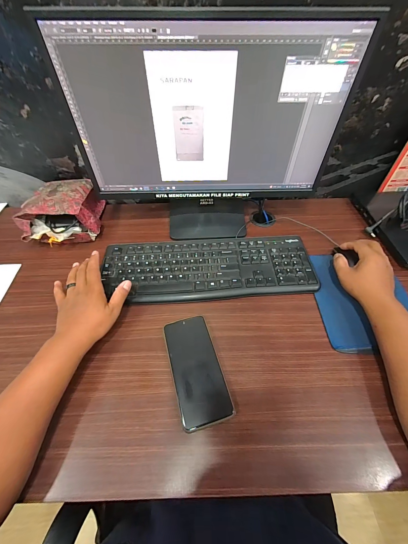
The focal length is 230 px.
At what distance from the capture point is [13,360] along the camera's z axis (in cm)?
39.2

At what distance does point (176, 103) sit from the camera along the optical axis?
397 millimetres

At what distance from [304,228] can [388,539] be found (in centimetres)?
103.9

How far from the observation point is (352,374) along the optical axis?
0.36 meters

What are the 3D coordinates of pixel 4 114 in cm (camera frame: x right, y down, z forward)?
(-42.5, -33.5, 49.0)

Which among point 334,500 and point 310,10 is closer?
point 310,10

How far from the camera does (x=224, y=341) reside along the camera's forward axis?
399 mm

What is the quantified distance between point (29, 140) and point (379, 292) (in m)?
0.79

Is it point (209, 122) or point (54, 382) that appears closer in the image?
point (54, 382)

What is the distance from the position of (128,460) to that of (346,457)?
0.936 feet

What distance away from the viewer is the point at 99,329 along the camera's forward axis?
0.36 metres

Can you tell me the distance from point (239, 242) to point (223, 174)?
0.491 feet

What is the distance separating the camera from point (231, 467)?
297 mm

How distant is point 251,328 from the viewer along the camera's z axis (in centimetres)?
41.0

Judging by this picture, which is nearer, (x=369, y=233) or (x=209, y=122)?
(x=209, y=122)

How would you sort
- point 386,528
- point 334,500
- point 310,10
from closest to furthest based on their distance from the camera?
point 310,10 → point 386,528 → point 334,500

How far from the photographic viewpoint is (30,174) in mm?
601

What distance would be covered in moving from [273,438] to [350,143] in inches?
25.64

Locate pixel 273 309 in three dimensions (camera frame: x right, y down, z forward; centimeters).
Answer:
(13.0, 7.0, 42.9)

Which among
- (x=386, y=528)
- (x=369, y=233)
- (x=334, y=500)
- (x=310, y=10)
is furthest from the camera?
(x=334, y=500)

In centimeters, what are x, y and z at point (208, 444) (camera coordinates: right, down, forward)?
(0.7, 23.2, 30.9)

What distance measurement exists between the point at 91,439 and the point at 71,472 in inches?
1.47

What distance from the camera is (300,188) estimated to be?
0.53 m
